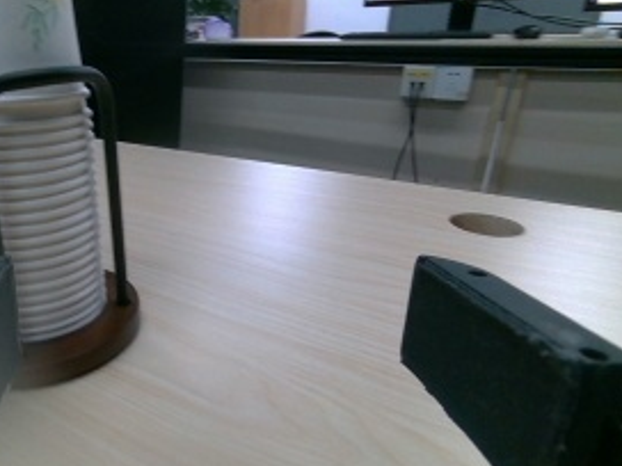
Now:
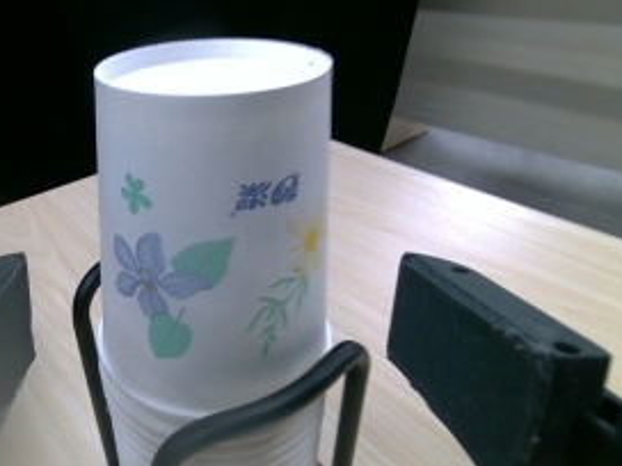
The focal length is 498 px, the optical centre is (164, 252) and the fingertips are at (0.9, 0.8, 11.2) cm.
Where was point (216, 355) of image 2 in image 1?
[4, 45]
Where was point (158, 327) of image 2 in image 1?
out of view
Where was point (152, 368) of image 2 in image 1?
out of view
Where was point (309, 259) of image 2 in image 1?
out of view
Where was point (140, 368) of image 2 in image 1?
out of view
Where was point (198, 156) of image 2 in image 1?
out of view
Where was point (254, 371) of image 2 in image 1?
[31, 60]
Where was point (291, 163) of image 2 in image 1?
out of view
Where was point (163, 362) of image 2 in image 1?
out of view
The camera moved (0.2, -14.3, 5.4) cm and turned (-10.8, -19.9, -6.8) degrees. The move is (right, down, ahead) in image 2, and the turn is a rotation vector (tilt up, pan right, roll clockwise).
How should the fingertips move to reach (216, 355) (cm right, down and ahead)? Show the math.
Same point in image 1: (4, 45)
Lens distortion: small
Without the rotation = (4, 45) rotated by (10.8, 19.9, 6.8) degrees = (208, -73)
Shift in y = -73 - 355 = -428 px
Pixels from centre = -73 - 252 = -325 px
Depth = (focal length * move down - pixels from centre * move ahead) / shift = (498 * (-14.3) - (-325) * 5.4) / (-428) = (-7121.4 - (-1755)) / (-428) = -5366.4 / (-428) = 12.5 cm
Right of the camera = (x - centre x) * depth / focal length = (216 - 164) * 12.5 / 498 = 1.3 cm
Down from the camera = (y - centre y) * depth / focal length = (355 - 252) * 12.5 / 498 = 2.6 cm
Offset = (right, down, depth) - fingertips = (1.3, 2.6, 12.5) - (0.9, 0.8, 11.2) = (0.4, 1.8, 1.3) cm
Between the fingers? no
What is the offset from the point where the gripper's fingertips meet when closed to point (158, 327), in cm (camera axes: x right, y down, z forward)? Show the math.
Same point in image 1: out of view, so can't triangulate
Depth by eye ≈ 12.6 cm
Right of the camera = (x - centre x) * depth / focal length = (158 - 164) * 12.6 / 498 = -0.2 cm
Down from the camera = (y - centre y) * depth / focal length = (327 - 252) * 12.6 / 498 = 1.9 cm
Offset = (right, down, depth) - fingertips = (-0.2, 1.9, 12.6) - (0.9, 0.8, 11.2) = (-1.1, 1.1, 1.4) cm
Between the fingers? maybe
